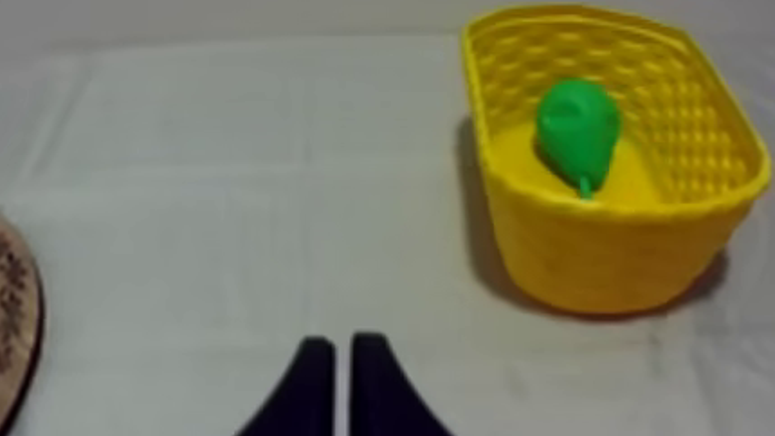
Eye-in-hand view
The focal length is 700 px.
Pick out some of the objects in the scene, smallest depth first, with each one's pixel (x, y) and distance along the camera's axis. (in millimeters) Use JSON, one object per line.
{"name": "yellow basket", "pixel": [689, 164], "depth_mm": 457}
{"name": "green toy pear", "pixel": [577, 125], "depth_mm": 474}

